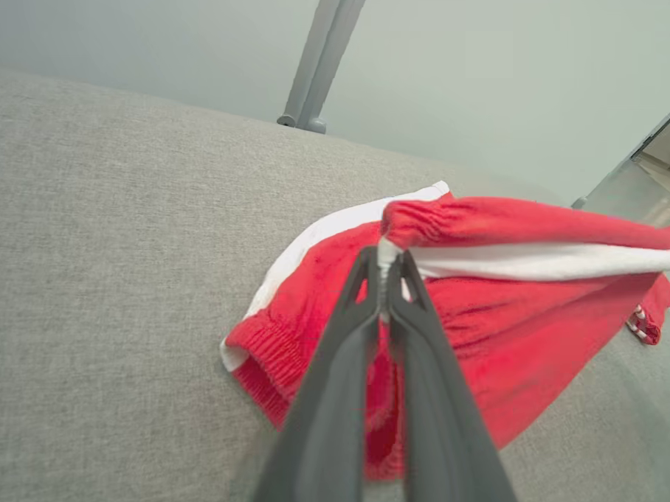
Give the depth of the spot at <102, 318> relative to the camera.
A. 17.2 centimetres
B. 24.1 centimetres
A

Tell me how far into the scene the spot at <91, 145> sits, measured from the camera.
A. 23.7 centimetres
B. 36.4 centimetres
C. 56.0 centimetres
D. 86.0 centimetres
A

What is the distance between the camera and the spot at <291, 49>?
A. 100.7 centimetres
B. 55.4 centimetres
B

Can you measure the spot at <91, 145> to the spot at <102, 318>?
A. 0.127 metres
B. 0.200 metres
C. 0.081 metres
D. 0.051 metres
A

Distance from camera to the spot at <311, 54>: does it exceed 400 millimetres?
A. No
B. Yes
B

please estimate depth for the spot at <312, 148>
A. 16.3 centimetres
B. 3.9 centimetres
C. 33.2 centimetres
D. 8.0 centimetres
C

